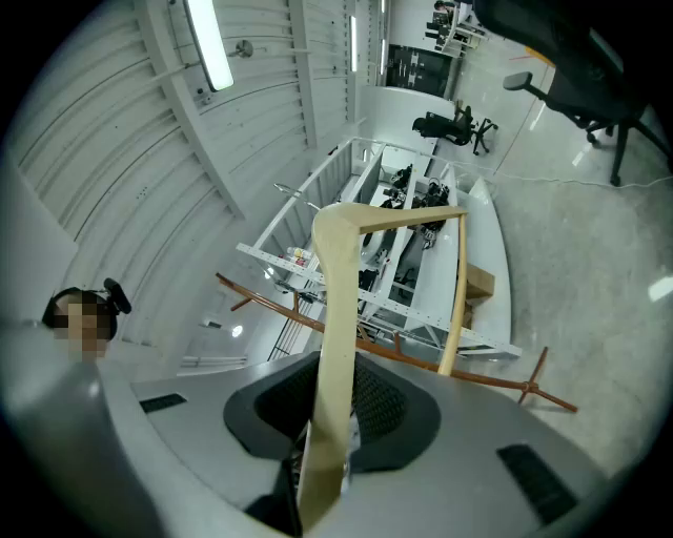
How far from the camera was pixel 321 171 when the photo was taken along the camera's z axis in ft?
4.328

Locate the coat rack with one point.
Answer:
[421, 363]

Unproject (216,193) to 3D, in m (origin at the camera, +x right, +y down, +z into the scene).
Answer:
(-1.317, -0.869, 1.385)

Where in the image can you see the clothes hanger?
(333, 314)

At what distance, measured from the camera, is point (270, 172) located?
200.1cm

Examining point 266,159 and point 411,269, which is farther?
point 411,269

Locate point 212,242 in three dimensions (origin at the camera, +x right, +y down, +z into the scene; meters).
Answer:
(-1.457, -0.365, 1.580)

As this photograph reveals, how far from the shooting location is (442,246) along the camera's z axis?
109.1cm

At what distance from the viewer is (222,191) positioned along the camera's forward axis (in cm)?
137.8

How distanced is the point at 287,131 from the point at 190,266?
2280mm

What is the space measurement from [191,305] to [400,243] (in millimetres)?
2241

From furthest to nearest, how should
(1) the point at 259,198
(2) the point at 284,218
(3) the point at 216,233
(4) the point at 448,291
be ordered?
(1) the point at 259,198 → (3) the point at 216,233 → (2) the point at 284,218 → (4) the point at 448,291

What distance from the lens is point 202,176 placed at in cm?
114.9

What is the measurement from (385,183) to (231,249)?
7.649 ft

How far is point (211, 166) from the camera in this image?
1079 millimetres

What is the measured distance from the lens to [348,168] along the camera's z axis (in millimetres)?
1997

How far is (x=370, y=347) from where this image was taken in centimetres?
48.8

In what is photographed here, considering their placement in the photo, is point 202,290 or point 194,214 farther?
point 202,290

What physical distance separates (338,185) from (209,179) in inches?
58.68
